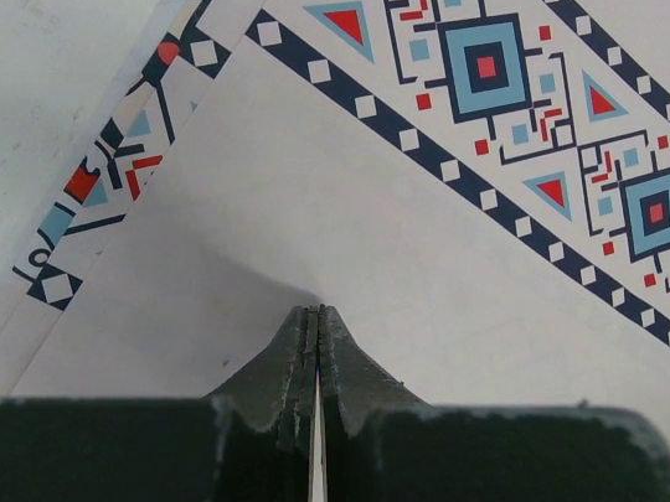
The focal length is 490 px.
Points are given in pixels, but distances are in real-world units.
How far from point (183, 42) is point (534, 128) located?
0.408 ft

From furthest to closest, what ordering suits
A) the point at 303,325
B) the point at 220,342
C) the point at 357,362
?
the point at 220,342, the point at 303,325, the point at 357,362

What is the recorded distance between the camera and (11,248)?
0.124 m

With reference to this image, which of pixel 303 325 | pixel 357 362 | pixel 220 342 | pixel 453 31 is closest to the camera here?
pixel 357 362

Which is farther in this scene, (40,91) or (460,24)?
(460,24)

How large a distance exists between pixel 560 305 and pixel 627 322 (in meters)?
0.036

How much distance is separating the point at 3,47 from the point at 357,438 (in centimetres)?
13.8

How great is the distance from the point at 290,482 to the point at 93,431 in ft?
0.095

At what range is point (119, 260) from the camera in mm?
133

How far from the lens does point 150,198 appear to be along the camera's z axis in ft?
0.445

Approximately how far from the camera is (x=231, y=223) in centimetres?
14.4

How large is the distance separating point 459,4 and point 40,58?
0.431 ft

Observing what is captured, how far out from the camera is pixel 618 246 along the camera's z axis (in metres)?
0.197

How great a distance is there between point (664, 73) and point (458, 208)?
11.2 centimetres

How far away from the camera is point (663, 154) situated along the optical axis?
20.3 centimetres

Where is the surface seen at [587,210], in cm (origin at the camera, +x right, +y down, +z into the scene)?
(9.7, -1.6, 19.0)

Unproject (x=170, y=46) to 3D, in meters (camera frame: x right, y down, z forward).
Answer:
(-0.047, -0.058, 0.136)

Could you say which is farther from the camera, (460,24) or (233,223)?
(460,24)

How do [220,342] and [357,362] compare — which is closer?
[357,362]

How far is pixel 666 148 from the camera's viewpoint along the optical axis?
20.3cm

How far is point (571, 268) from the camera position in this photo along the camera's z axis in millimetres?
189

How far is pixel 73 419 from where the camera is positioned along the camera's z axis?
0.106ft

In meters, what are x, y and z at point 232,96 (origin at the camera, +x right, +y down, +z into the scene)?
(-0.030, -0.046, 0.142)
